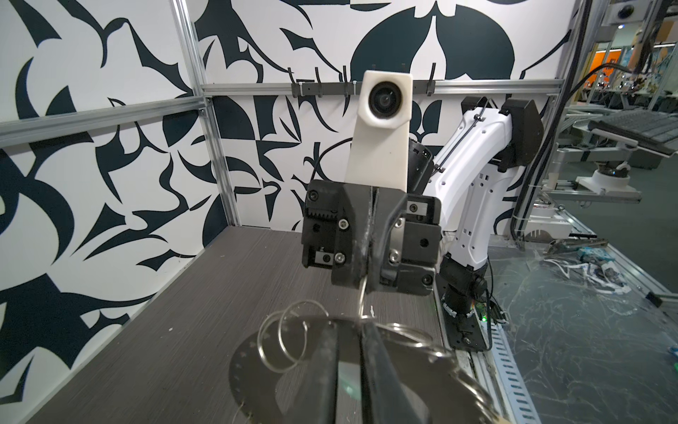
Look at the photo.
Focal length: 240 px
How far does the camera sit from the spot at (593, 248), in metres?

0.717 metres, roughly.

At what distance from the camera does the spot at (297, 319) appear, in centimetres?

Roughly 11.2 centimetres.

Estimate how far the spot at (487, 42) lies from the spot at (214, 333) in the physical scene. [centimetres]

91.7 centimetres

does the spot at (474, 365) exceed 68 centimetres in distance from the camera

no

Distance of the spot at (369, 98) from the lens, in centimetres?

Approximately 15.8 centimetres.

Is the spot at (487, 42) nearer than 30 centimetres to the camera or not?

no

